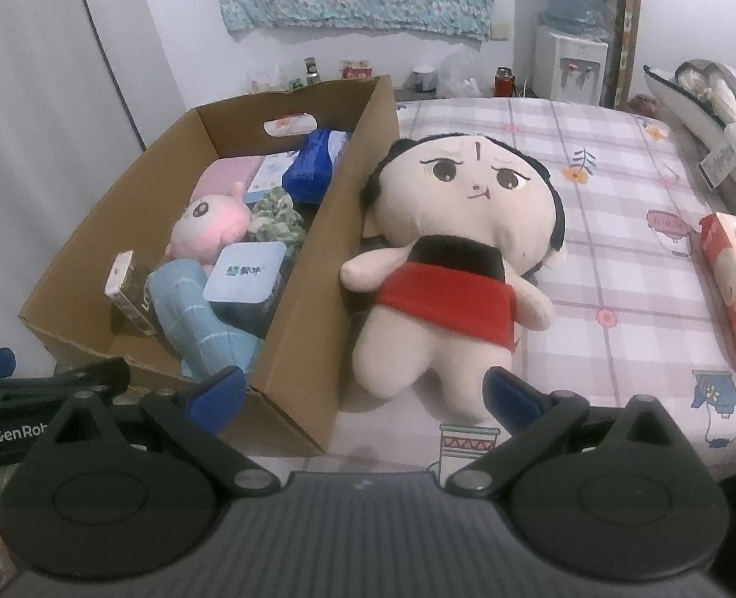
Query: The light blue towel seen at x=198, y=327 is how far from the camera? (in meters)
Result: About 0.250 m from the camera.
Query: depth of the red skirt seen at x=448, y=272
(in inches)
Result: Roughly 9.0 in.
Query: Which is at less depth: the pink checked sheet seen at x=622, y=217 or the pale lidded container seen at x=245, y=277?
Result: The pale lidded container is nearer the lens.
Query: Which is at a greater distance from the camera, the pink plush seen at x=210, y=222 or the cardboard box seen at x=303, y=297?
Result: The pink plush is the more distant one.
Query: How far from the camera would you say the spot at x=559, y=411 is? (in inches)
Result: The depth is 3.1 in.
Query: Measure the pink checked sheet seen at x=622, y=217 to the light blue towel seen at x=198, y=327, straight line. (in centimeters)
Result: I'd say 43.9 cm.
